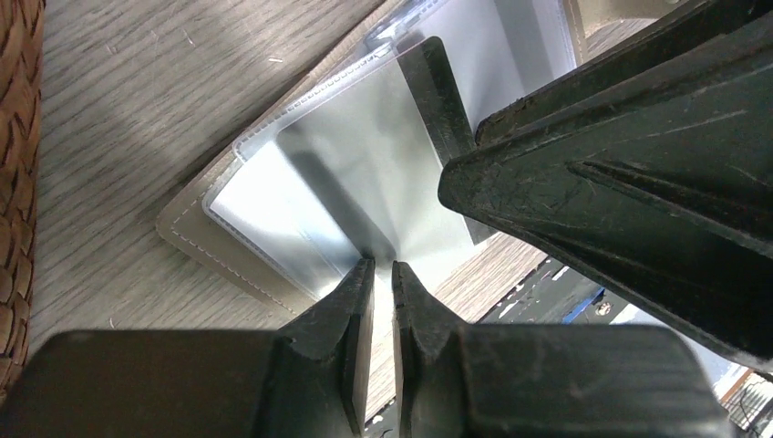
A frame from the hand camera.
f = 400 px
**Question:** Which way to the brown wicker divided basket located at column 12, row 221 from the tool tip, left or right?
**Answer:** left

